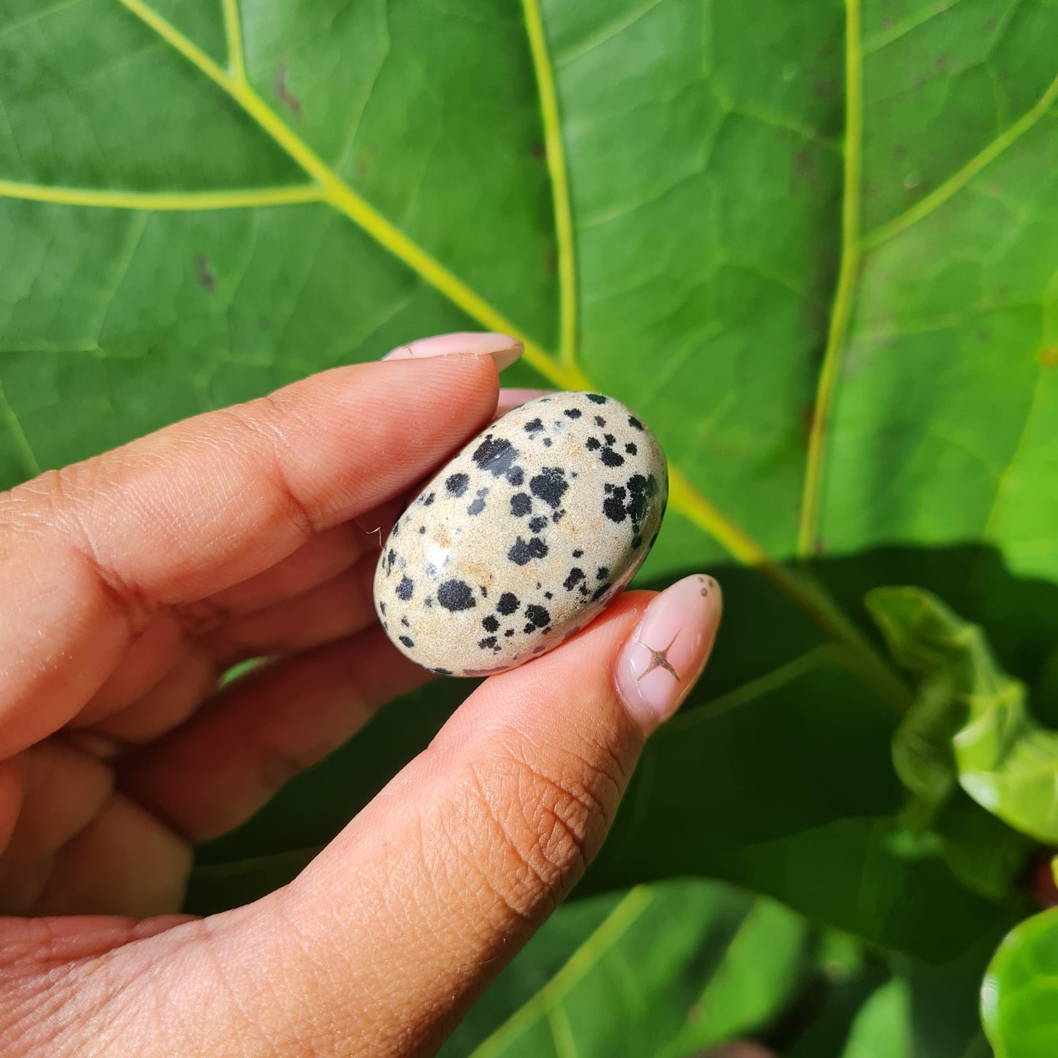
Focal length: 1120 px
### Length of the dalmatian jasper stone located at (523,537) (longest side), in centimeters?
close to 3.2 centimeters

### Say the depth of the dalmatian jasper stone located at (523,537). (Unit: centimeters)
Somewhere near 10.7 centimeters.

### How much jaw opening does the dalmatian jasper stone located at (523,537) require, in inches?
About 0.8 inches across.

